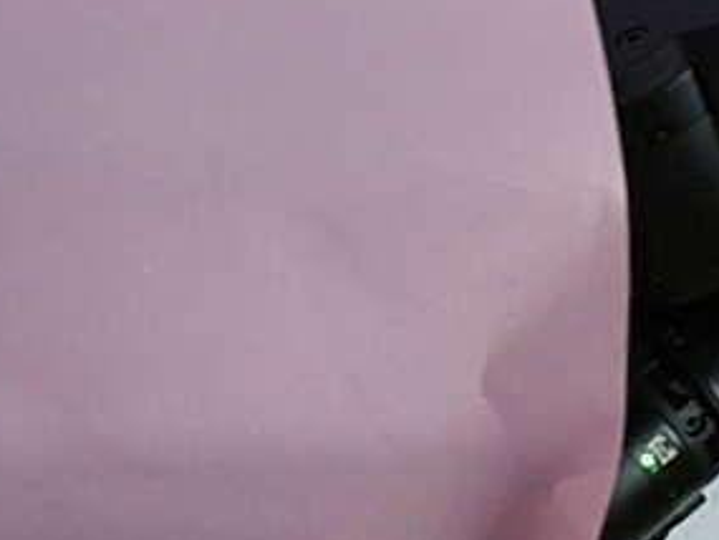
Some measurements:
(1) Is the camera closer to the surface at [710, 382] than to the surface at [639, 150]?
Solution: no
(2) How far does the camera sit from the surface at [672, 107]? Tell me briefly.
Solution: Maybe 14.9cm.
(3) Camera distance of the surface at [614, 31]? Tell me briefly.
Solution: The surface at [614, 31] sits about 15.6cm away.
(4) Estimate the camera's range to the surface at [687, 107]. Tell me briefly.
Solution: 14.9cm, roughly.
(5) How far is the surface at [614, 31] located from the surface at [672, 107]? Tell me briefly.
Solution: Roughly 2.0cm.
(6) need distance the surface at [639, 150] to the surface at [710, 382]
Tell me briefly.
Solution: Roughly 6.6cm in a straight line.
